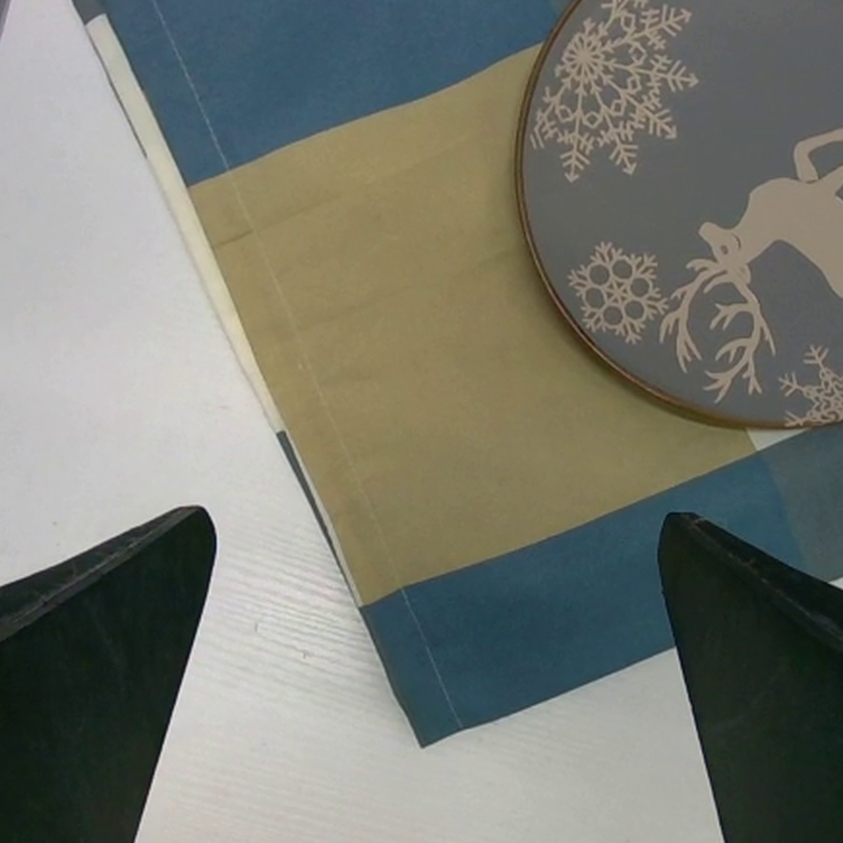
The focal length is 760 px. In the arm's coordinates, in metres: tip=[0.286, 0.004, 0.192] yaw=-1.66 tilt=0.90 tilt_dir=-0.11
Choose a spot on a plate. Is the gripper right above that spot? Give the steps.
Plate: at (782, 176)
Spot straight below the gripper: (442, 487)
Gap right in the image ≈ 0.143 m
Gap up in the image ≈ 0.131 m
Image right, in the arm's axes = (cos(yaw), sin(yaw)) = (cos(-1.66), sin(-1.66)) = (-0.089, -0.996)
Image up, in the arm's axes = (-sin(yaw), cos(yaw)) = (0.996, -0.089)
Move = gap right × image right + gap up × image up = 0.143 × (-0.089, -0.996) + 0.131 × (0.996, -0.089) = (0.118, -0.154) m
Target = tip + move = (0.286, 0.004) + (0.118, -0.154) = (0.404, -0.150) m
Length of the move = √(0.118² + (-0.154)²) = 0.194 m
Lined up (within 0.02 m)? 0.194 ≥ 0.02, so no
